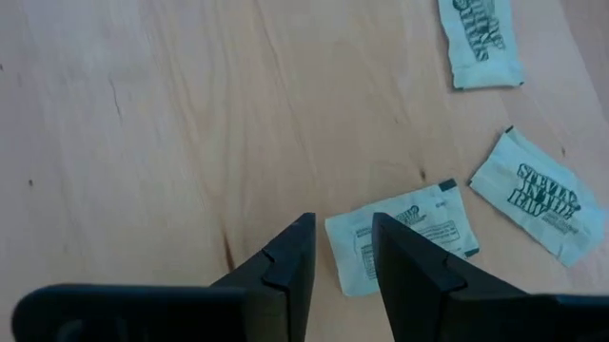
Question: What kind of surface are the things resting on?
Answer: A light wooden surface

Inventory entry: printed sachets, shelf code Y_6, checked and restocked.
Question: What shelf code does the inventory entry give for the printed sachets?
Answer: Y_6

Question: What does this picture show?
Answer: A black gripper reaches over a light wooden surface where three small pale packets with dark green printing lie.

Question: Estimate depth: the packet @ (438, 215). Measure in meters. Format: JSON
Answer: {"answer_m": 0.135}

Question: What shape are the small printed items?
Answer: Flat and rectangular

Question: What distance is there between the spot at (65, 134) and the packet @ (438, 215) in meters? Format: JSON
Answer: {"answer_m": 0.158}

